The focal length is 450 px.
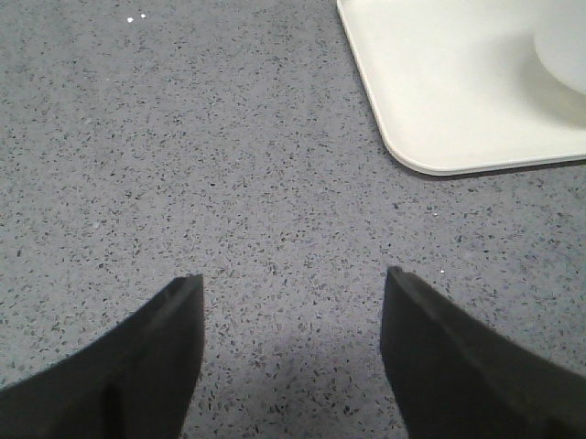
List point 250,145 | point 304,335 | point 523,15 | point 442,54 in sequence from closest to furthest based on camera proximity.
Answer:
point 304,335, point 250,145, point 442,54, point 523,15

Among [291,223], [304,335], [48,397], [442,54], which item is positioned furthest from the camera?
[442,54]

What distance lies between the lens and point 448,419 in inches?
3.27

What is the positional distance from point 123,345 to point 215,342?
0.16 meters

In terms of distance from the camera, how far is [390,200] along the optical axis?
10.98 inches

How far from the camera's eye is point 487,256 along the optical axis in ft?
0.84

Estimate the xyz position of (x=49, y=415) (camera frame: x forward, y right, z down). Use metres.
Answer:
(0.059, -0.032, 0.028)

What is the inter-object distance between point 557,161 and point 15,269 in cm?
33.0

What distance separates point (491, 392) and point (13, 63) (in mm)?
398

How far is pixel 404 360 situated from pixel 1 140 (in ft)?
1.02

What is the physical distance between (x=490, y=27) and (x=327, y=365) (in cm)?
31.0

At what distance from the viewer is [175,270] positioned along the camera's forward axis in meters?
0.25

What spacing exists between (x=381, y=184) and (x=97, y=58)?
0.24 metres

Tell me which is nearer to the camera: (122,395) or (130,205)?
(122,395)

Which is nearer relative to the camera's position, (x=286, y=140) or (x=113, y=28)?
(x=286, y=140)

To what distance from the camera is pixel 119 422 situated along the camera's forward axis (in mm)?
70

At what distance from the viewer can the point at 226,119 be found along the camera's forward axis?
318 millimetres

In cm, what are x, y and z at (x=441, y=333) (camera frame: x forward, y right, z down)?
(8.6, 2.8, 2.6)

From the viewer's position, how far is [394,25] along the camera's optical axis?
1.244ft

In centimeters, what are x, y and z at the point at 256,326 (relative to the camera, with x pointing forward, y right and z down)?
(23.3, -1.9, 6.6)

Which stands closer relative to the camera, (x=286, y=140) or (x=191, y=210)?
(x=191, y=210)

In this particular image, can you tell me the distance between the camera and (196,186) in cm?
28.5

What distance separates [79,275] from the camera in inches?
9.81
